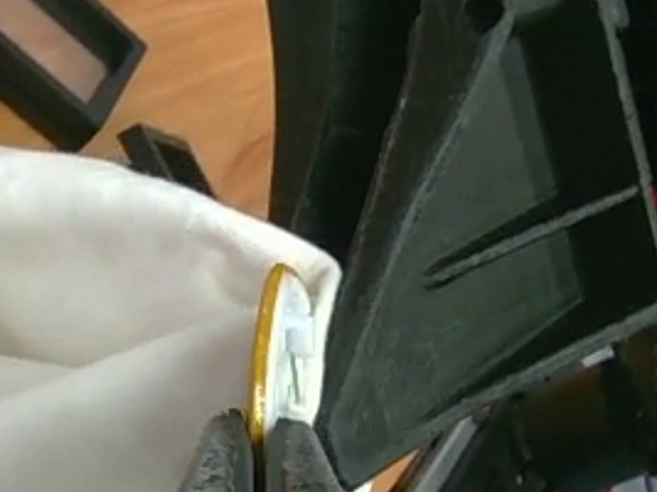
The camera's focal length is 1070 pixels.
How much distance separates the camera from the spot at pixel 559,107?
19.3 centimeters

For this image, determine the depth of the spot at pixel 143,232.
18.1 centimeters

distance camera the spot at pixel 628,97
19.3 centimeters

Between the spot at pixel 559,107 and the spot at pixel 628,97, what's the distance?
1.2 centimeters

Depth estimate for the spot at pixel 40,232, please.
18.3 centimeters

